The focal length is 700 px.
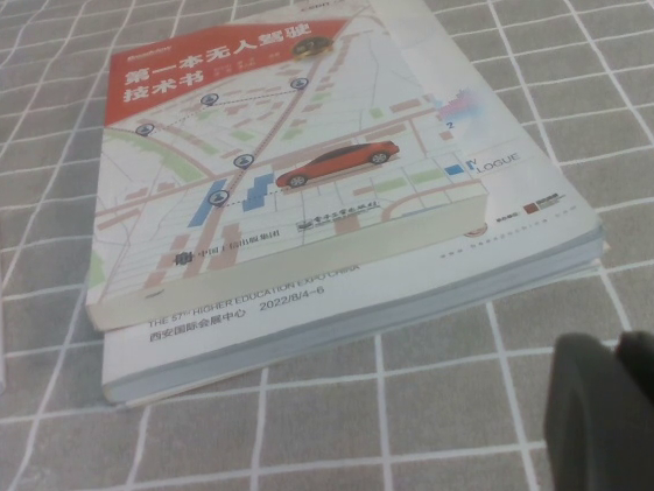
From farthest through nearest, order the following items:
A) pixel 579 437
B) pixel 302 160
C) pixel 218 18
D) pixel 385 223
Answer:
pixel 218 18, pixel 302 160, pixel 385 223, pixel 579 437

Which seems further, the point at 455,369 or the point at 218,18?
the point at 218,18

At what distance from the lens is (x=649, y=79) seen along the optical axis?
39.8 cm

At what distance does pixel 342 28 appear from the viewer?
460 millimetres

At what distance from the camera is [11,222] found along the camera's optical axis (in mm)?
422

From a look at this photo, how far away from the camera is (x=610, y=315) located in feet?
0.923

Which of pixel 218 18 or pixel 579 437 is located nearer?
pixel 579 437

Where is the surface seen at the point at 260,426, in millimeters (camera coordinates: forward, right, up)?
(277, -26, -71)

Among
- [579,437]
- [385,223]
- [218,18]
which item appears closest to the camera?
[579,437]

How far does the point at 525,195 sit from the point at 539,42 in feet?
0.573

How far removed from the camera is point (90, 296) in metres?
0.312

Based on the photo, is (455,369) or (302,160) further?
(302,160)

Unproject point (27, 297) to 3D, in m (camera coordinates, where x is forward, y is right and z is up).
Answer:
(0.366, -0.154, -0.027)

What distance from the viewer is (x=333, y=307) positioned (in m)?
0.296

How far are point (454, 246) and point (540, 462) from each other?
0.332ft

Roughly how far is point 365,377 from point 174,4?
0.454 m

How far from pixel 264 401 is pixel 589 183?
18.8 centimetres

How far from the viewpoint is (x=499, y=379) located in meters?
0.270

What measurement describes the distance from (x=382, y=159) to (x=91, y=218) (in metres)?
0.178

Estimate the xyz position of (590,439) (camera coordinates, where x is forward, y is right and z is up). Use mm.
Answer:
(82, 31, -22)

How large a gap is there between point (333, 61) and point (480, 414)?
249mm

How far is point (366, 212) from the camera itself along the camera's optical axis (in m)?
0.315

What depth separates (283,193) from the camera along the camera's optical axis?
0.342 metres
